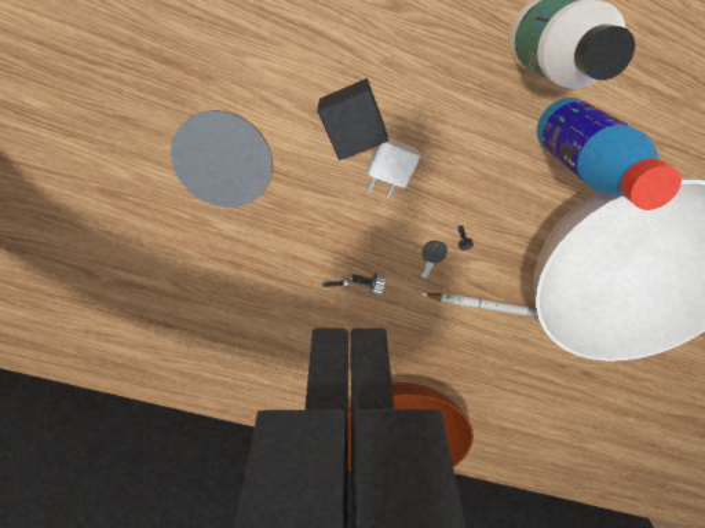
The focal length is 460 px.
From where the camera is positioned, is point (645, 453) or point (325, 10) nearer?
point (325, 10)

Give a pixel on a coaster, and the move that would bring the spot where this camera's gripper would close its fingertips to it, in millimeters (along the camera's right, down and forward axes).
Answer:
(222, 158), offset (-117, -123, 257)

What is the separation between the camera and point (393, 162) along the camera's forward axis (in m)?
0.397

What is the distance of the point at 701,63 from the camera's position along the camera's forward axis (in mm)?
378

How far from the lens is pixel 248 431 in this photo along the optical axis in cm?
77.6

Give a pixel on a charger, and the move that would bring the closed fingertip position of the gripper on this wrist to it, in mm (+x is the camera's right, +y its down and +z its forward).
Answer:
[393,164], offset (37, -115, 242)

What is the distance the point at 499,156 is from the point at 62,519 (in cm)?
67.5

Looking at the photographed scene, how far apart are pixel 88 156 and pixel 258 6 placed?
20.5cm

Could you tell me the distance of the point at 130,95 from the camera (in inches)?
15.19

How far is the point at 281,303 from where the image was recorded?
1.661ft

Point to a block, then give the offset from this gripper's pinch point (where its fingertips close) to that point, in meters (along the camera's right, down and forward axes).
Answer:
(353, 120), offset (0.002, -0.140, 0.200)

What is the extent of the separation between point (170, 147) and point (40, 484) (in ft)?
1.644

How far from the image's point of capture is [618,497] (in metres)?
0.722

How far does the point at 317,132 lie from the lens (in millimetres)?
405

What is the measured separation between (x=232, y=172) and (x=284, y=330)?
7.77 inches

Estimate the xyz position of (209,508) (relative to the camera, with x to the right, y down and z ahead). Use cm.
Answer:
(-20.4, 35.0, 65.2)

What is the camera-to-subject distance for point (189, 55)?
1.213 feet

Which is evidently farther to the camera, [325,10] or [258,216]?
[258,216]

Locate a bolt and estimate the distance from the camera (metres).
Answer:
(371,282), 0.475 metres

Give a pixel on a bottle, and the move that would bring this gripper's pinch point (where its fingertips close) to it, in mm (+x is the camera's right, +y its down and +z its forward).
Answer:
[572,41], offset (138, -167, 129)

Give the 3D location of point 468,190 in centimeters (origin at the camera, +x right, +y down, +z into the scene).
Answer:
(11.2, -7.1, 43.7)

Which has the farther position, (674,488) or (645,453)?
(674,488)
